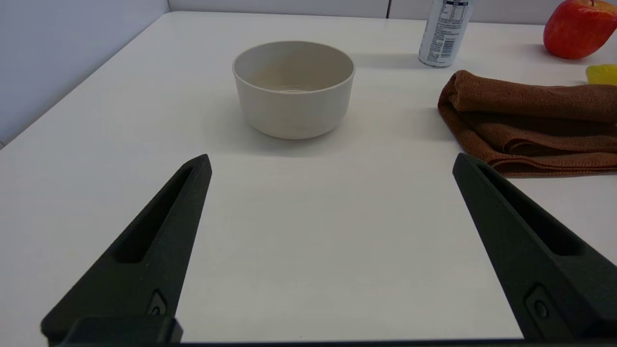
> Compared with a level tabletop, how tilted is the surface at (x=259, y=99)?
83 deg
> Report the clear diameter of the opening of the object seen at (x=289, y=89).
10.6 centimetres
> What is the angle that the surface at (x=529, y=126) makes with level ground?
13 deg
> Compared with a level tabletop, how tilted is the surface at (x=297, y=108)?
80 deg
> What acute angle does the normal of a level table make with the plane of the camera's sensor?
43 deg
